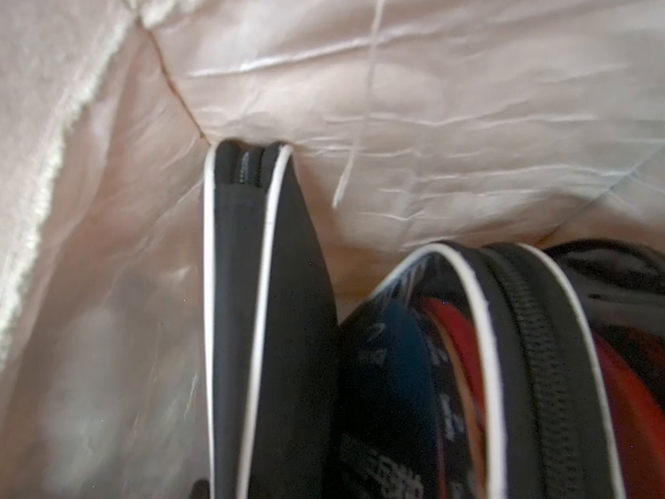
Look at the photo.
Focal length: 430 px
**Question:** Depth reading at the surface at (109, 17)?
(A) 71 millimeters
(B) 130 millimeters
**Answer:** (A) 71 millimeters

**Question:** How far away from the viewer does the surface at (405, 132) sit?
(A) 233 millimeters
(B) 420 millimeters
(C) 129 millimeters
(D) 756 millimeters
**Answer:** (C) 129 millimeters

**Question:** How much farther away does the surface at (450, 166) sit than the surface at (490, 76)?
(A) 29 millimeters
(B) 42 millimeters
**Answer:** (A) 29 millimeters

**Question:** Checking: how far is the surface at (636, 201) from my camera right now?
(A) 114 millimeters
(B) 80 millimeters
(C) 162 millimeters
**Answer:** (C) 162 millimeters

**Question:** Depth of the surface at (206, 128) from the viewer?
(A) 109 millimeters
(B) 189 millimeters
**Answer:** (A) 109 millimeters

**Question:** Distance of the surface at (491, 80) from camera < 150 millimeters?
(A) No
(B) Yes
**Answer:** (B) Yes

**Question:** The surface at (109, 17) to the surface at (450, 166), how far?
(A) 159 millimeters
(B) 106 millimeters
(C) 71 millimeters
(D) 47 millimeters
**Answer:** (B) 106 millimeters

